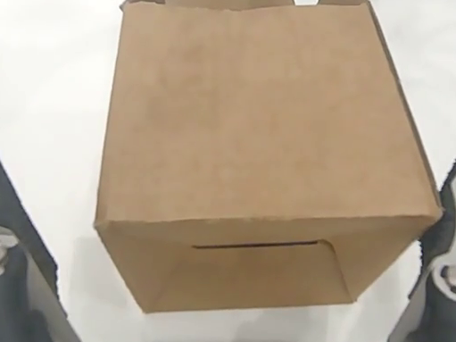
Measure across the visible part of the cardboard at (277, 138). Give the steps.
Real size ≈ 7.3 cm
Opposite edges: (104, 141), (417, 136)
Size in pixels = sqrt((417 - 104)^2 + (141 - 136)^2) = 313 px
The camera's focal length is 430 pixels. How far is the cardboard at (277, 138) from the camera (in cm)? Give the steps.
Depth = focal length * real size / size in pixels = 430 * 7.3 / 313 = 10.0 cm
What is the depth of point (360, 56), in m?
0.109
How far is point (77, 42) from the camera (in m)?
0.245
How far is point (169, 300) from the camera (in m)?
0.144
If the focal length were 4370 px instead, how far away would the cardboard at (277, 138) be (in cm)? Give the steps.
Depth = focal length * real size / size in pixels = 4370 * 7.3 / 313 = 101.9 cm
